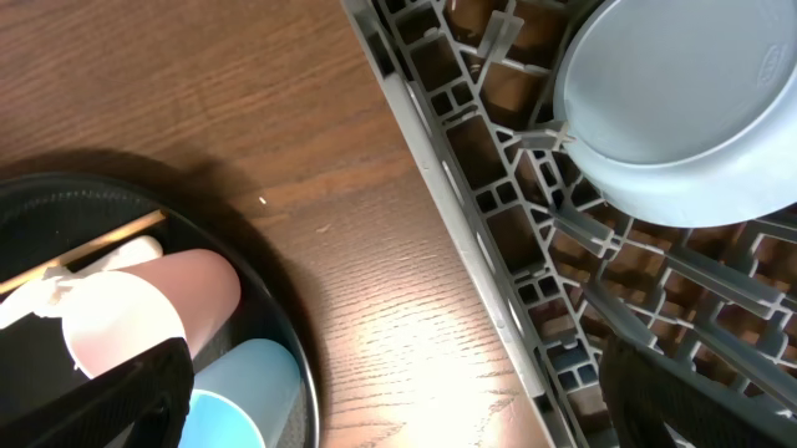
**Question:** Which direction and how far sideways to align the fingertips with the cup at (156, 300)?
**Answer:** Left: 13.0 centimetres

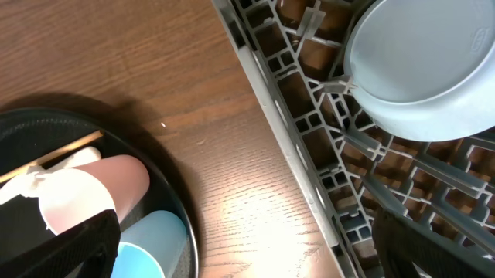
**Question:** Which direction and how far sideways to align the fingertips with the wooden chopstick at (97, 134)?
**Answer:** Left: 17.3 centimetres

